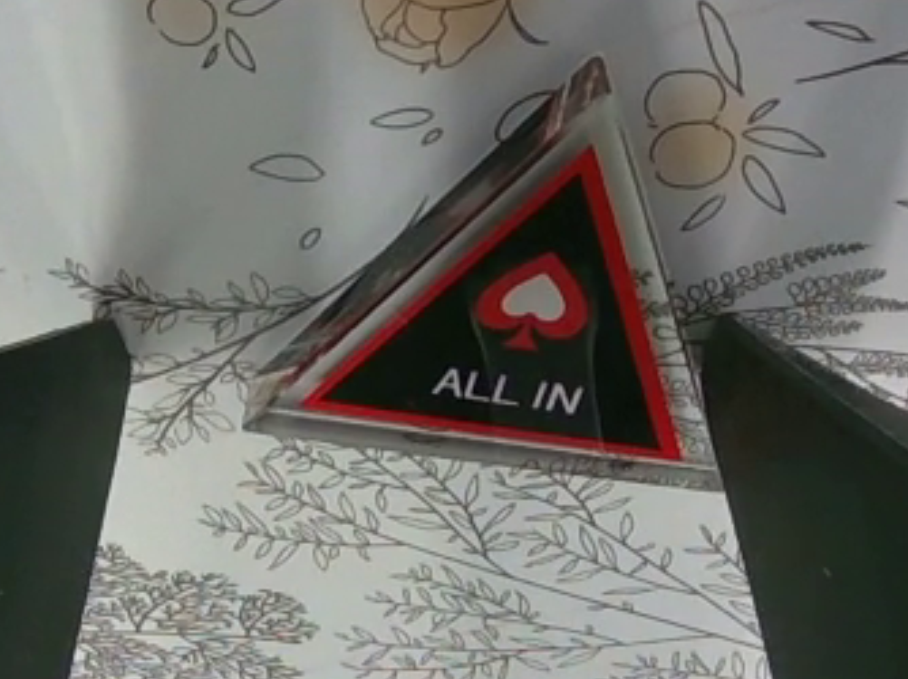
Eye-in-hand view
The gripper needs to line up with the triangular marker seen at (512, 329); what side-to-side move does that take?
Right by 0.5 inches.
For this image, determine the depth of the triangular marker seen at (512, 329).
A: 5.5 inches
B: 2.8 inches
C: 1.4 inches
A
